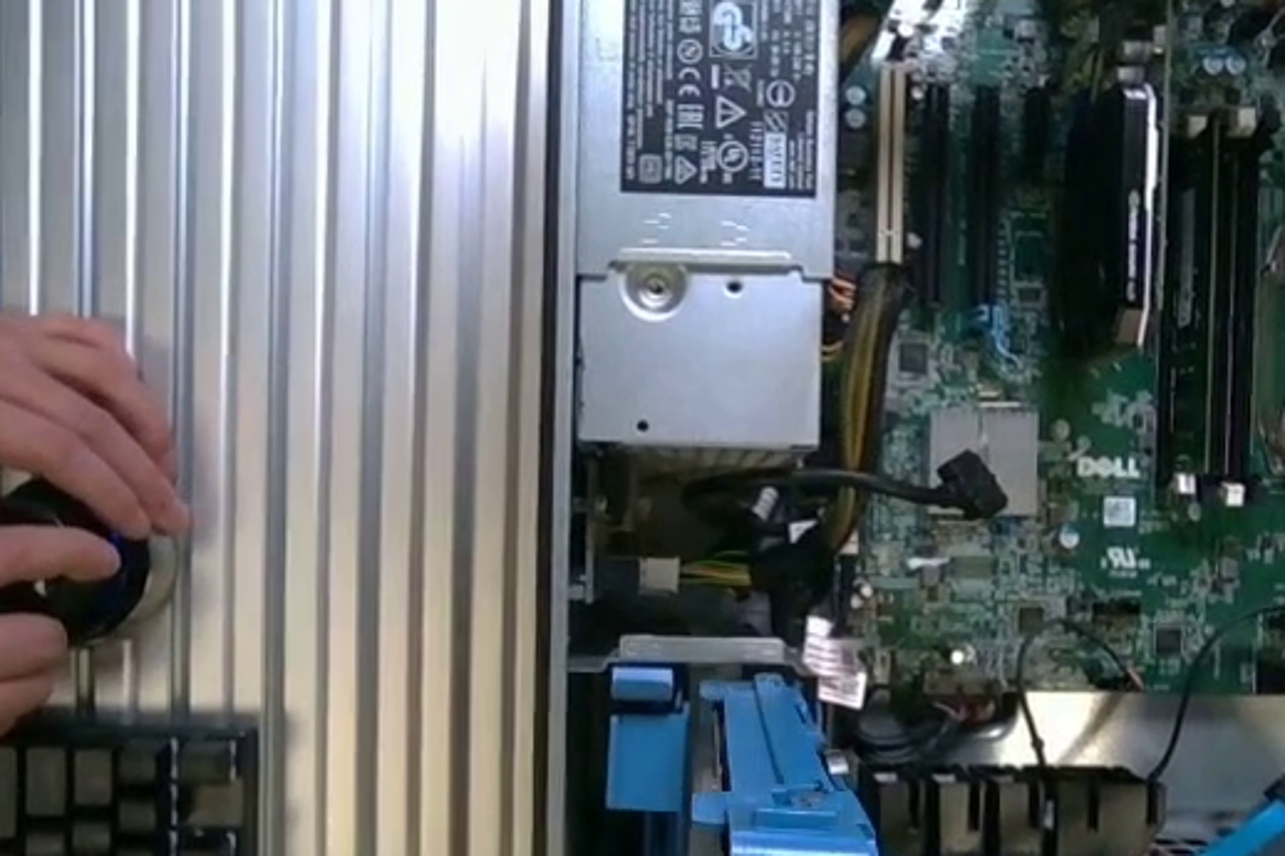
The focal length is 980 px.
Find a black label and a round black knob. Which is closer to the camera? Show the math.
Black label: pixel (723, 31), depth ≈ 24.8 cm
Round black knob: pixel (88, 609), depth ≈ 37.7 cm
Depths: 24.8 < 37.7
Closer: black label
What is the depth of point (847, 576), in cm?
35.4
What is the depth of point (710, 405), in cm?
25.3
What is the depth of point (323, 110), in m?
0.416
